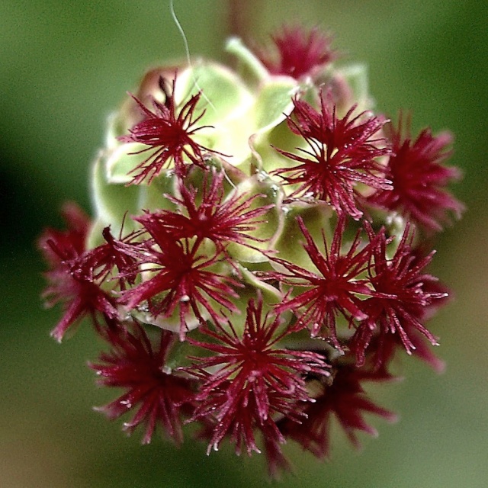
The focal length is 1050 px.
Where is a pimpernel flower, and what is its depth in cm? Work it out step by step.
Pixel: (255, 250)
Edge pixels: (179, 442), (329, 40)
Size in the image = sqrt((329 - 179)**2 + (442 - 40)**2) = 429 px
Actual size ~ 1.2 cm
Distance from the camera = focal length * actual size / size in the image = 1050 * 1.2 / 429 = 2.9 cm
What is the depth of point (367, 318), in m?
0.029
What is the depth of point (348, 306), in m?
0.029
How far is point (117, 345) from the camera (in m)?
0.033
